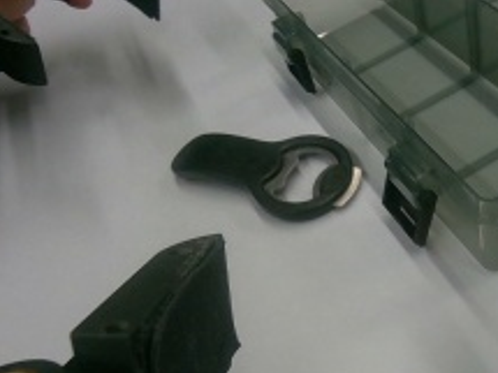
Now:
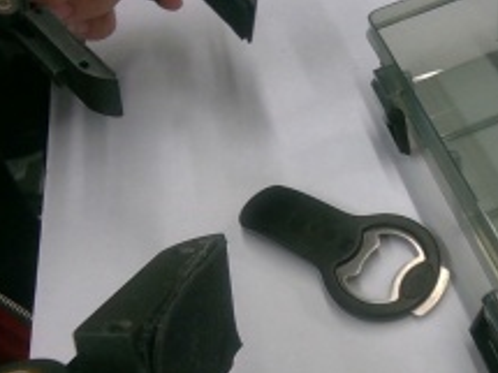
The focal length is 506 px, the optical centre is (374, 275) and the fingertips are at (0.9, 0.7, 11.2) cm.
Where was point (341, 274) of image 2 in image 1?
[268, 188]
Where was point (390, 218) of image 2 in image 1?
[304, 140]
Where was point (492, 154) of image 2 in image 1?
[384, 81]
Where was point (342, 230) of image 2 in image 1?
[264, 155]
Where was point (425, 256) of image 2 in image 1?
[337, 160]
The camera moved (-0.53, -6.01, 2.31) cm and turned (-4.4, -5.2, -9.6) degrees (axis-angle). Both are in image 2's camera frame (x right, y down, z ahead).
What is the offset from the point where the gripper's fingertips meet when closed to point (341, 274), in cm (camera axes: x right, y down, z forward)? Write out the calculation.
Match in image 1: (268, 188)
Lens distortion: small
With the camera's turn undone = (268, 188) rotated by (4.4, 5.2, 9.6) degrees = (333, 136)
Disparity in y = 136 - 274 = -138 px
Pixels from centre = 136 - 275 = -139 px
Depth = (focal length * move down - pixels from centre * move ahead) / disparity = (506 * (-6.01) - (-139) * 2.31) / (-138) = (-3041.06 - (-321.09)) / (-138) = -2719.97 / (-138) = 19.7 cm
Right of the camera = (x - centre x) * depth / focal length = (341 - 374) * 19.7 / 506 = -1.3 cm
Down from the camera = (y - centre y) * depth / focal length = (274 - 275) * 19.7 / 506 = 0.0 cm
Offset = (right, down, depth) - fingertips = (-1.3, 0.0, 19.7) - (0.9, 0.7, 11.2) = (-2.2, -0.7, 8.5) cm
Between the fingers? no
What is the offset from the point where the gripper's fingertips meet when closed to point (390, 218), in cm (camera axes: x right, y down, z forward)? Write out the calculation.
Match in image 1: (304, 140)
Lens distortion: small
With the camera's turn undone = (304, 140) rotated by (4.4, 5.2, 9.6) degrees = (376, 92)
Disparity in y = 92 - 218 = -126 px
Pixels from centre = 92 - 275 = -183 px
Depth = (focal length * move down - pixels from centre * move ahead) / disparity = (506 * (-6.01) - (-183) * 2.31) / (-126) = (-3041.06 - (-422.73)) / (-126) = -2618.33 / (-126) = 20.8 cm
Right of the camera = (x - centre x) * depth / focal length = (390 - 374) * 20.8 / 506 = 0.7 cm
Down from the camera = (y - centre y) * depth / focal length = (218 - 275) * 20.8 / 506 = -2.3 cm
Offset = (right, down, depth) - fingertips = (0.7, -2.3, 20.8) - (0.9, 0.7, 11.2) = (-0.2, -3.0, 9.6) cm
Between the fingers? no
